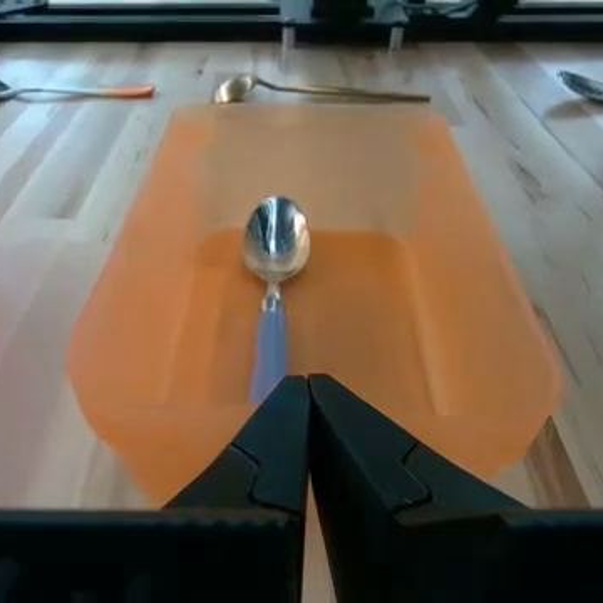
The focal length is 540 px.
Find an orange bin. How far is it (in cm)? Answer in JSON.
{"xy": [458, 218], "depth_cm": 21.5}
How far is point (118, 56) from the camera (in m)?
0.529
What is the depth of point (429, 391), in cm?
21.6
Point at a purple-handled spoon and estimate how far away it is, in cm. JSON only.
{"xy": [275, 252], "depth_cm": 26.3}
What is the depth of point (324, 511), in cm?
8.8
